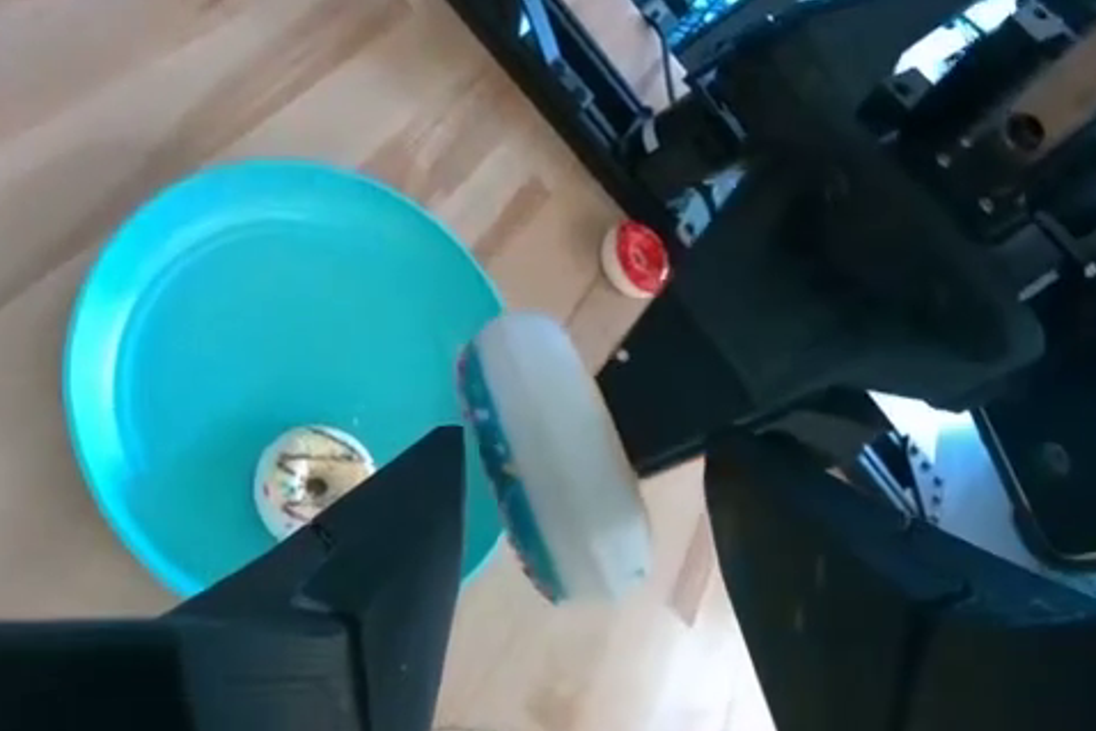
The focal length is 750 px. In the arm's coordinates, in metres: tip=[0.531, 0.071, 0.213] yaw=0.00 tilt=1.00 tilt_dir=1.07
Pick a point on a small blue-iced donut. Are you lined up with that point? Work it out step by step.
Small blue-iced donut: pixel (546, 493)
Going straight down, the gripper lands at: (194, 616)
Error right in the picture ≈ -0.007 m (measured in the arm's xy plane; from this camera angle, the point appears right of the landing spot)
Error up in the picture ≈ -0.004 m
Picture right, in the arm's axes = (cos(yaw), sin(yaw)) = (cos(0.00), sin(0.00)) = (1.000, 0.000)
Picture up, in the arm's axes = (-sin(yaw), cos(yaw)) = (0.000, 1.000)
Move = error right × picture right + error up × picture up = -0.007 × (1.000, 0.000) + (-0.004) × (0.000, 1.000) = (-0.007, -0.004) m
New position = tip + move = (0.531, 0.071) + (-0.007, -0.004) = (0.524, 0.067) m
Length of the move = √((-0.007)² + (-0.004)²) = 0.008 m
Lined up (within 0.02 m)? 0.008 < 0.02, so yes
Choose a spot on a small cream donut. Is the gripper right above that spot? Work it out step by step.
Small cream donut: pixel (310, 477)
Going straight down, the gripper lands at: (194, 616)
Error right in the picture ≈ 0.027 m
Error up in the picture ≈ 0.050 m
Picture right, in the arm's axes = (cos(yaw), sin(yaw)) = (cos(0.00), sin(0.00)) = (1.000, 0.000)
Picture up, in the arm's axes = (-sin(yaw), cos(yaw)) = (0.000, 1.000)
Move = error right × picture right + error up × picture up = 0.027 × (1.000, 0.000) + 0.050 × (0.000, 1.000) = (0.027, 0.050) m
New position = tip + move = (0.531, 0.071) + (0.027, 0.050) = (0.558, 0.121) m
Length of the move = √(0.027² + 0.050²) = 0.057 m
Lined up (within 0.02 m)? 0.057 ≥ 0.02, so no
